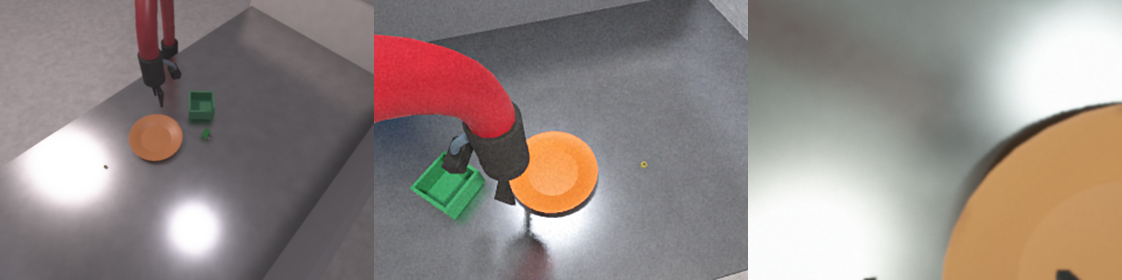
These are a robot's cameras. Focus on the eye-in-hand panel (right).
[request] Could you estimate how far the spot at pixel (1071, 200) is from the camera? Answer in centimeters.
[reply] 22.1 centimeters
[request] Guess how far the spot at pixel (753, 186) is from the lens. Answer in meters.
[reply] 0.235 meters
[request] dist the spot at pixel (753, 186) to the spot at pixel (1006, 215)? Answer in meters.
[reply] 0.148 meters
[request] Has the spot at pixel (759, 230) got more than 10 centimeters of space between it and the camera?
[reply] yep
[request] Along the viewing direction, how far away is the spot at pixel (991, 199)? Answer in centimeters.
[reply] 20.9 centimeters
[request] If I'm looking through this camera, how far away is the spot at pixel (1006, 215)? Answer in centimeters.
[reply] 21.6 centimeters
